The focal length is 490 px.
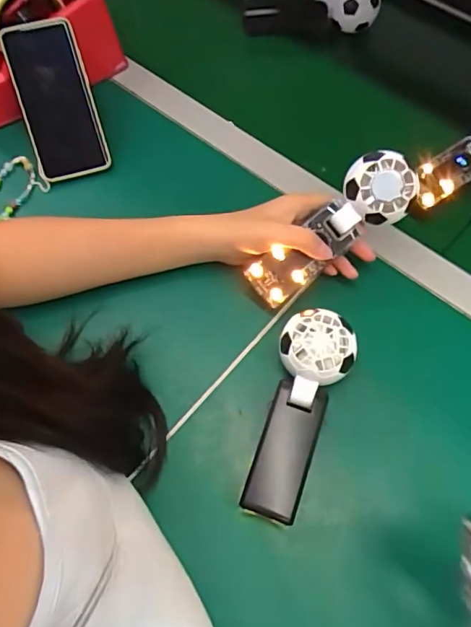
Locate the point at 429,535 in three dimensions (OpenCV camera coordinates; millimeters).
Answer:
(150, 173, 388)

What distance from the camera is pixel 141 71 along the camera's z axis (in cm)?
62.5

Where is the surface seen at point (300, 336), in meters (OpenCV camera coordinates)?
(0.053, 0.019, 0.404)

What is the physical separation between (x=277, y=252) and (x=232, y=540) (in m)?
0.240

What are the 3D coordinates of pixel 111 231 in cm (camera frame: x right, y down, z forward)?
(-11.6, -7.7, 46.0)

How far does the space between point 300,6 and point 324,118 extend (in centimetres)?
19.4

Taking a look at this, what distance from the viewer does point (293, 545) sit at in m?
0.388

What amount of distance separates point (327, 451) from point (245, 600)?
12.9 cm

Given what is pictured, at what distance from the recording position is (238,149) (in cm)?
56.0

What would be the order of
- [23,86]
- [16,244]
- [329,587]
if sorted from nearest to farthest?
[329,587] < [16,244] < [23,86]

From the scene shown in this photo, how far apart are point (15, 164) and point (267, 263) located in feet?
1.043

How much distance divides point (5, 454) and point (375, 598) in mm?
287

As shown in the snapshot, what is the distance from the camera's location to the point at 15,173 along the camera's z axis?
0.553 meters

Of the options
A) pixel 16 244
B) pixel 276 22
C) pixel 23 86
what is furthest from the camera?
pixel 276 22

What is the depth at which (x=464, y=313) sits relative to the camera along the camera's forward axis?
0.466 meters

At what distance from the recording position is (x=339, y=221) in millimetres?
441

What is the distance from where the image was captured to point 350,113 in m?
0.788

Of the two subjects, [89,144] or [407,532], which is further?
[89,144]

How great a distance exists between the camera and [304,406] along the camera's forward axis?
15.98 inches

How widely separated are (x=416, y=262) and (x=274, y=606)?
0.328 m

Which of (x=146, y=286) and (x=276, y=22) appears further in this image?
(x=276, y=22)

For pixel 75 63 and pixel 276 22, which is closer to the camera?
pixel 75 63

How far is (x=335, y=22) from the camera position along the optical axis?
25.59 inches
